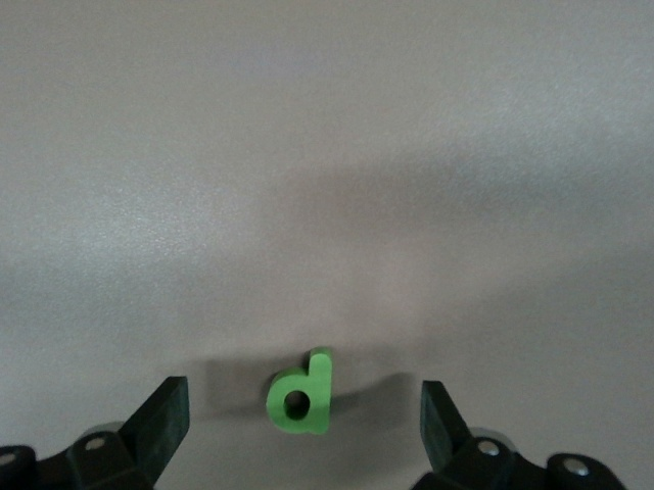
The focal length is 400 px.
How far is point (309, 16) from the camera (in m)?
0.14
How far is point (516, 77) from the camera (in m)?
0.15
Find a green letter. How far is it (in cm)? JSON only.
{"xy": [300, 412], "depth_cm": 15.6}
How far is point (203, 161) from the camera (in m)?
0.15
